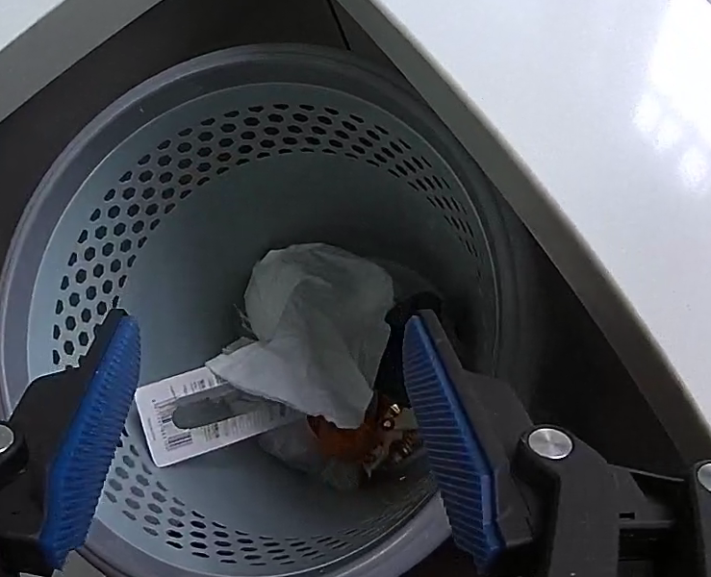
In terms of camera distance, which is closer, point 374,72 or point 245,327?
point 374,72

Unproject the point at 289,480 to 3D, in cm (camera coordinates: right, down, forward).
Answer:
(-4.5, 14.2, 41.8)

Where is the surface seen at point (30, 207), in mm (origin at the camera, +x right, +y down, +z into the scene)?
(-172, -39, 279)

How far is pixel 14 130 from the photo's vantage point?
0.899ft

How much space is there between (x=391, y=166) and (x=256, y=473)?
0.233m

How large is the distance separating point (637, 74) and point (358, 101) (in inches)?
5.70

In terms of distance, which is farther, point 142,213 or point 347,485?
point 347,485

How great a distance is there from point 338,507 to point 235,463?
85 mm

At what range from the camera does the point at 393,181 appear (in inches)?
13.24

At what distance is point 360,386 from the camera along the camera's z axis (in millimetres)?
354

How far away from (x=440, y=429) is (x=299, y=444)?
35.8 cm

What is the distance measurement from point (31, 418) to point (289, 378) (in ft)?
0.856

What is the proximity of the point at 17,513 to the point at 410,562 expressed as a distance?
0.168 m

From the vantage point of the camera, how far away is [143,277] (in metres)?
0.369

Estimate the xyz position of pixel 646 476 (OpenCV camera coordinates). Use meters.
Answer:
(0.049, 0.032, 0.087)

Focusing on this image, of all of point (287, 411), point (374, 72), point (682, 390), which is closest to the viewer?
point (682, 390)

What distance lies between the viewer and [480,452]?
8.6 cm

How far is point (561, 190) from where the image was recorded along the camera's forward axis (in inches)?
6.09

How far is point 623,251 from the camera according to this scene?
0.147m

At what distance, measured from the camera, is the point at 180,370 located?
1.352 ft

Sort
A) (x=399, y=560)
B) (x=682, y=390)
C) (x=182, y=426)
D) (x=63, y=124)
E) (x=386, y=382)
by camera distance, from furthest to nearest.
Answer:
(x=386, y=382) → (x=182, y=426) → (x=63, y=124) → (x=399, y=560) → (x=682, y=390)

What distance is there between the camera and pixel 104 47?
261 millimetres

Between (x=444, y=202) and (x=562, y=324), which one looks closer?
(x=562, y=324)
